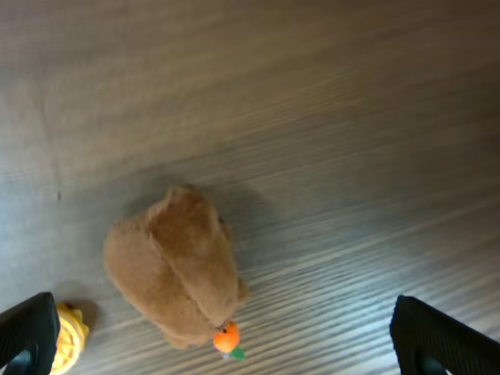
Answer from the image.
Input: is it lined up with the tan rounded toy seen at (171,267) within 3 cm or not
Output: no
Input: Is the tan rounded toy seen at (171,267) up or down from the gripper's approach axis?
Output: down
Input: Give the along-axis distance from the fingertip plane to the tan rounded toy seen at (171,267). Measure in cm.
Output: around 9.3 cm
